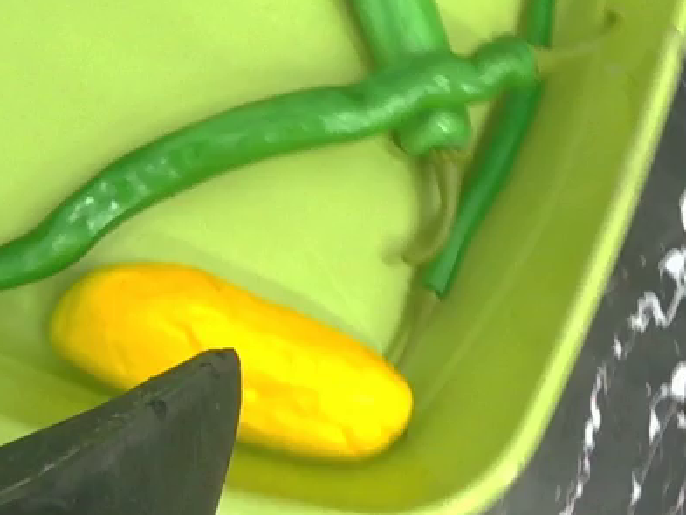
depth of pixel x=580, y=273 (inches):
10
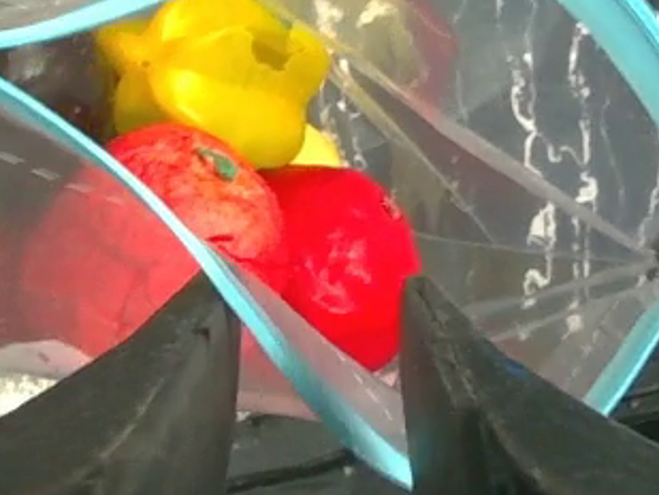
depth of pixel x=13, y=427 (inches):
3
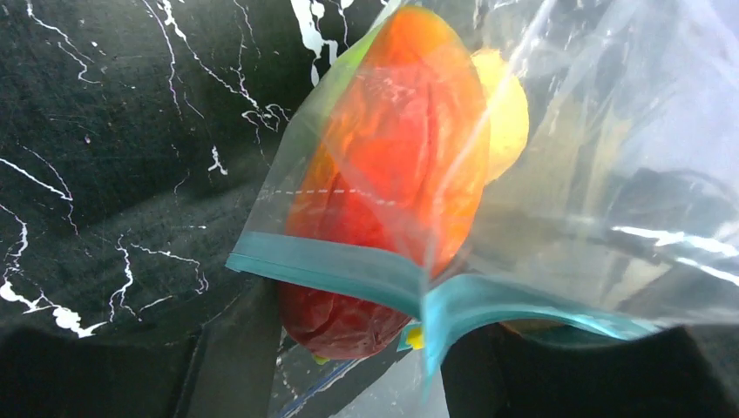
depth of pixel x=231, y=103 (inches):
7
